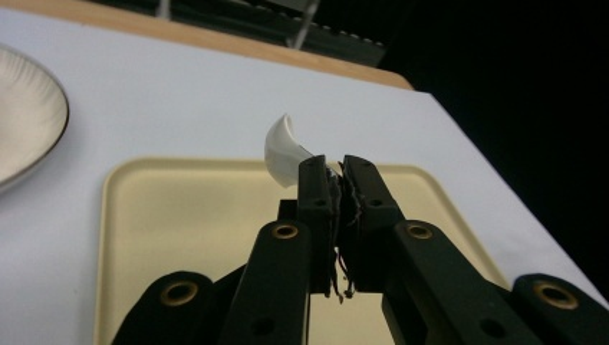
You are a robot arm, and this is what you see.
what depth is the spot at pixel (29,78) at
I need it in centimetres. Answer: 25.7 centimeters
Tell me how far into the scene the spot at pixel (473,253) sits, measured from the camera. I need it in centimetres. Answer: 36.4 centimeters
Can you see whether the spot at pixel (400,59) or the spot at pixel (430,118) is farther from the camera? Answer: the spot at pixel (400,59)
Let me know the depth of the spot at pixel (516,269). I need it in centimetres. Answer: 38.0 centimeters
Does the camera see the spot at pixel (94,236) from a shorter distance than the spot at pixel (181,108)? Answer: yes
